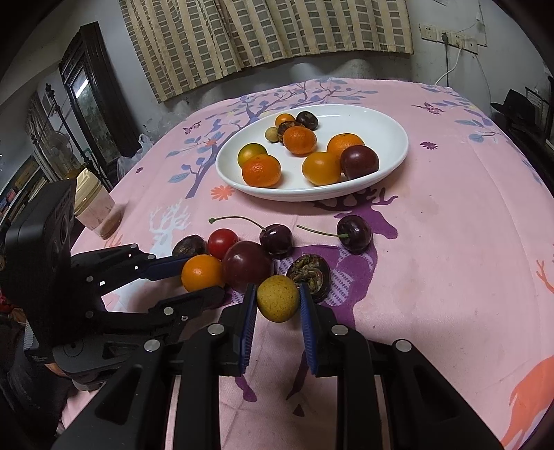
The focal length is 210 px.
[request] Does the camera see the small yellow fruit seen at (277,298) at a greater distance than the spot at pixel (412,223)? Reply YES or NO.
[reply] NO
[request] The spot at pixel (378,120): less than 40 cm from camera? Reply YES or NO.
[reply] YES
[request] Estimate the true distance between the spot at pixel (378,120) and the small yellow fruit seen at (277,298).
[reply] 29.4 cm
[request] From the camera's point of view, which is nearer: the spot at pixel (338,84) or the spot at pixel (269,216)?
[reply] the spot at pixel (269,216)
